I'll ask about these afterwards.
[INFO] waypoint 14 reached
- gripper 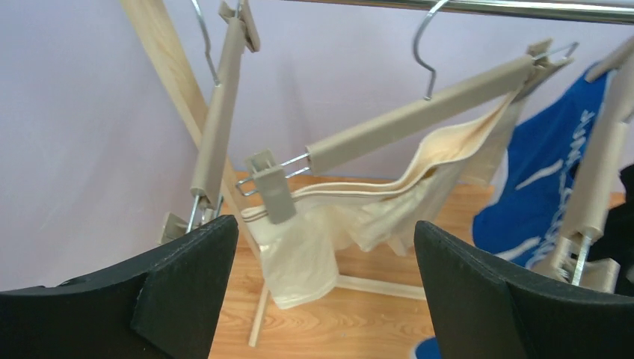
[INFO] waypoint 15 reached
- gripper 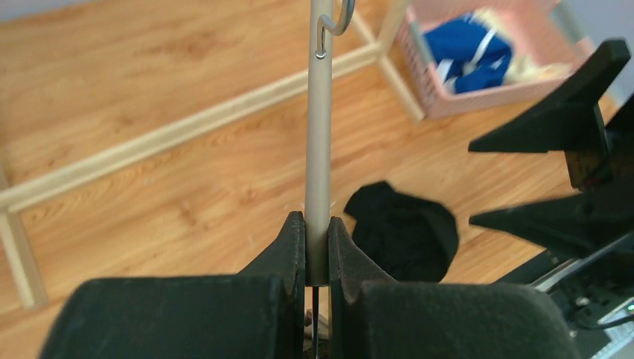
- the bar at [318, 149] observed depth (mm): 129
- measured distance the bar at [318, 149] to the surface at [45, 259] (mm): 477
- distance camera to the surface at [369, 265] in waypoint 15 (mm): 90
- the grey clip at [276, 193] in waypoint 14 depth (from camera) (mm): 239
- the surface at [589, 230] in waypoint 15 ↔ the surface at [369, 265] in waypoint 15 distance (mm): 207
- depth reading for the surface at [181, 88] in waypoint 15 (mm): 512
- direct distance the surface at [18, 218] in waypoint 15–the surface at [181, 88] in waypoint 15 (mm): 280
